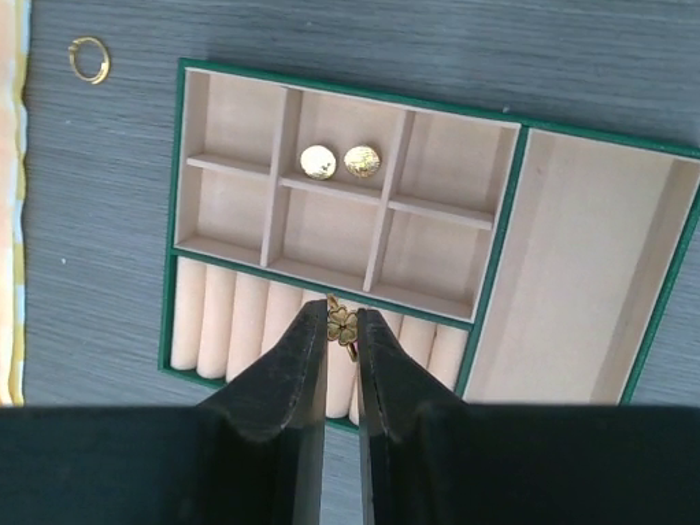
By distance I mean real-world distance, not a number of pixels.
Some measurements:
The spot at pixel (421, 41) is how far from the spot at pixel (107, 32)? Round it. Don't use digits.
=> Fifteen centimetres.
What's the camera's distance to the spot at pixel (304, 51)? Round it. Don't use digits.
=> Twenty-four centimetres.
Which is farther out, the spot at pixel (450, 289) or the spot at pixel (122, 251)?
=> The spot at pixel (122, 251).
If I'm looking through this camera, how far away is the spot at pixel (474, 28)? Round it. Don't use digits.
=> Twenty-two centimetres.
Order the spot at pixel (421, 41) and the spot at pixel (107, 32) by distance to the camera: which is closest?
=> The spot at pixel (421, 41).
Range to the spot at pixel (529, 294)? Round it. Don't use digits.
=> Twenty-three centimetres.
